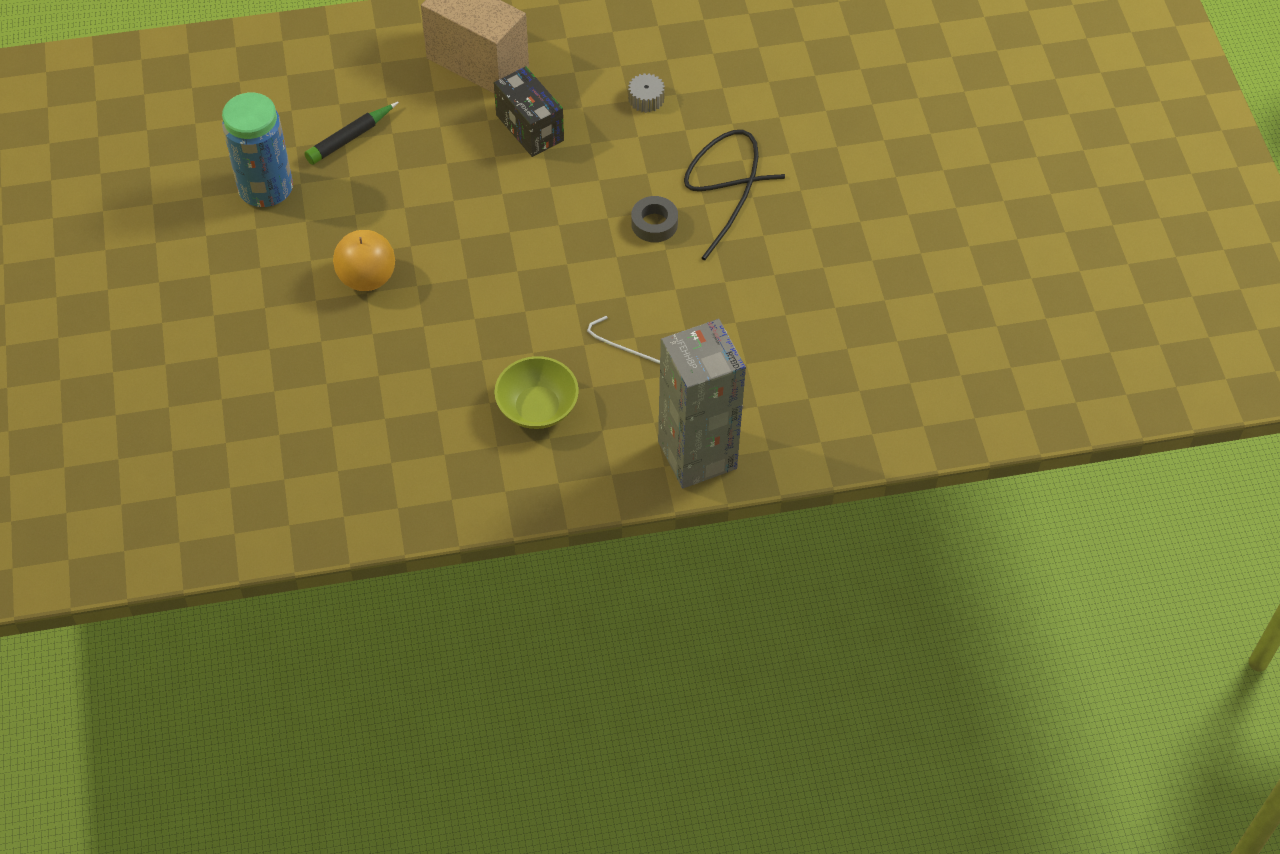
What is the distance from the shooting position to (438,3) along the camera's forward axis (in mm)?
2600

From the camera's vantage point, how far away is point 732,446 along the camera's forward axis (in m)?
2.303

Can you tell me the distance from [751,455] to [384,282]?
0.480 m

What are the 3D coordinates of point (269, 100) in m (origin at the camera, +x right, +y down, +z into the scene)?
(-0.433, -0.381, 2.454)

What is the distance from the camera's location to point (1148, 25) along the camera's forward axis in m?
2.720

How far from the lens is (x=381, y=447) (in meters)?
2.362

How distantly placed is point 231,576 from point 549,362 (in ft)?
1.409

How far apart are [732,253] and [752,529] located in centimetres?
73.9

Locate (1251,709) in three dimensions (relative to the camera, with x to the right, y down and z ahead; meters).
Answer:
(0.873, 0.403, 3.000)

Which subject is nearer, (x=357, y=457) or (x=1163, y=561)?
(x=357, y=457)

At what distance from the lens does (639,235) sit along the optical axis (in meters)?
2.521

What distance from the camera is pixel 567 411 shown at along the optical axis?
7.716ft

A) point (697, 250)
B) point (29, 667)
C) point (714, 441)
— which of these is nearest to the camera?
point (714, 441)

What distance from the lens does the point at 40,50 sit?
268.3 cm

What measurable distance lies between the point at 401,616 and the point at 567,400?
80.0 cm

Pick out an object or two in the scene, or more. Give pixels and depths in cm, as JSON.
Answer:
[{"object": "box", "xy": [476, 38], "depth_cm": 258.1}]

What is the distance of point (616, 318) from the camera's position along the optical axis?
246.1cm

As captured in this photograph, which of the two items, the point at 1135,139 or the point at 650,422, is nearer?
the point at 650,422
